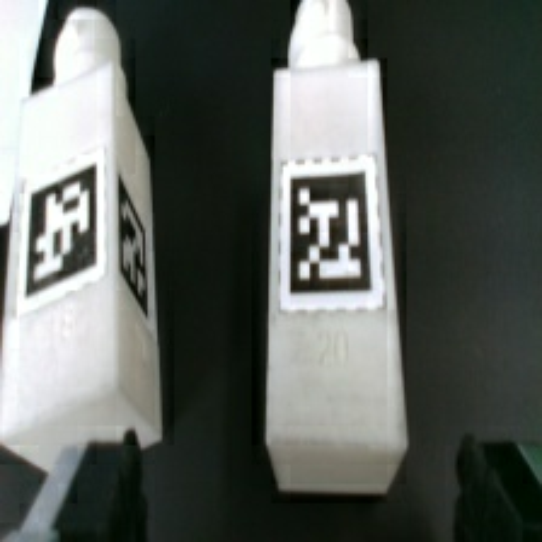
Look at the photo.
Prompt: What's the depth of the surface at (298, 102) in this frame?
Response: 11 cm

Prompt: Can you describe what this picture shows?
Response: Two white, four-sided tapered objects with rounded tips and black-and-white square markers lie on a dark surface, with dark gripper fingers at the bottom edges.

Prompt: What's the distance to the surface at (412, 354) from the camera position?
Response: 12 cm

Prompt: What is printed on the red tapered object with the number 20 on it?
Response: It's white, not red; it has a black-and-white square marker.

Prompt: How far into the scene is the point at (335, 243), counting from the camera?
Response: 9 cm

